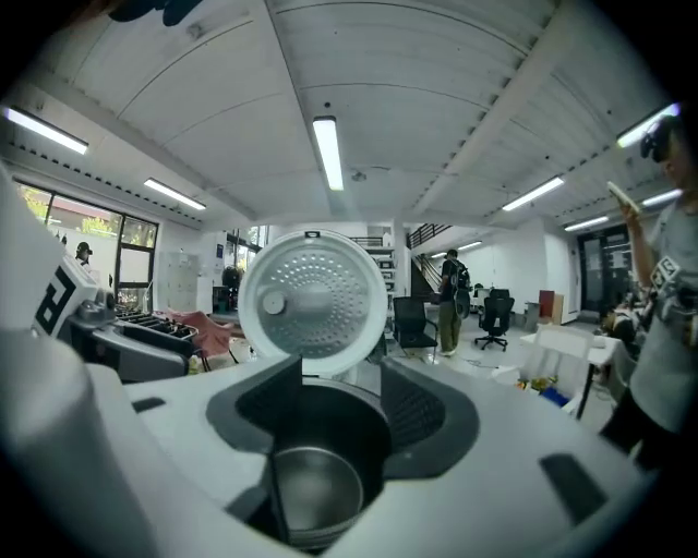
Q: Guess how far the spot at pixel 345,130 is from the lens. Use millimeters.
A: Approximately 1473 millimeters.
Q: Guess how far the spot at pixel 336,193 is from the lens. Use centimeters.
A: Approximately 288.0 centimeters.
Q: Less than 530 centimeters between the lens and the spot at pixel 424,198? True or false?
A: True.
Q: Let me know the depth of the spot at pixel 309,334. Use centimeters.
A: Approximately 28.5 centimeters.
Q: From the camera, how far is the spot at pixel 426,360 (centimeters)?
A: Approximately 213.1 centimeters.
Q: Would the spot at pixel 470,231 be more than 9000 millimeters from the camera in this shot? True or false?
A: False.
